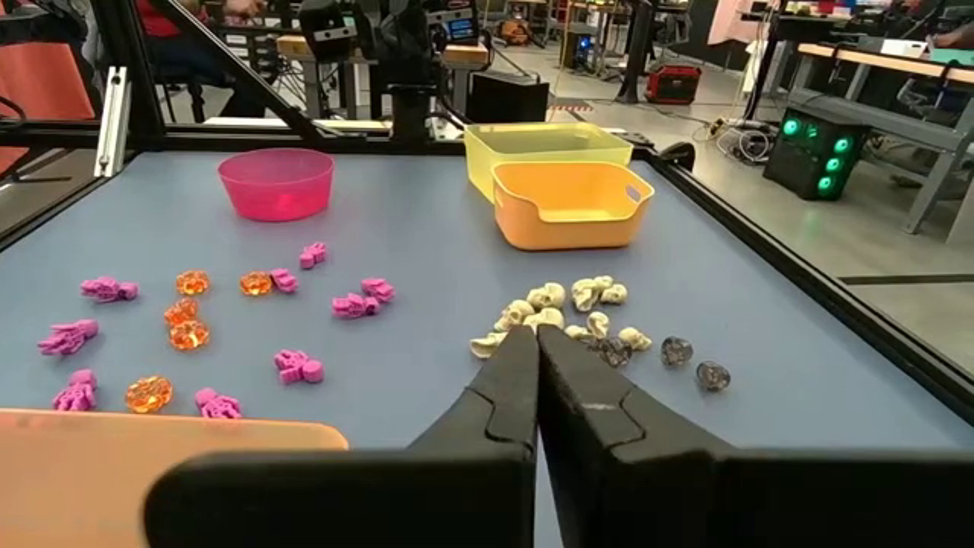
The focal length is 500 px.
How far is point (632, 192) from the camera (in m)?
0.529
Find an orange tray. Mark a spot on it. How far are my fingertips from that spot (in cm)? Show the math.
Where the fingertips would meet: pixel (533, 357), depth ~ 10.9 cm
Orange tray: pixel (569, 204), depth ~ 56.5 cm
Ahead = object depth - fingertip depth = 56.5 - 10.9 = 45.6 cm
Right of the fingertips ~ 8.6 cm
Down from the fingertips ~ -9.6 cm
Straight-line distance = sqrt(ahead**2 + right**2 + down**2) = sqrt(45.6**2 + 8.6**2 + (-9.6)**2) = 47.4 cm
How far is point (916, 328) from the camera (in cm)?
192.5
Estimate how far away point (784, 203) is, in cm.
295.8
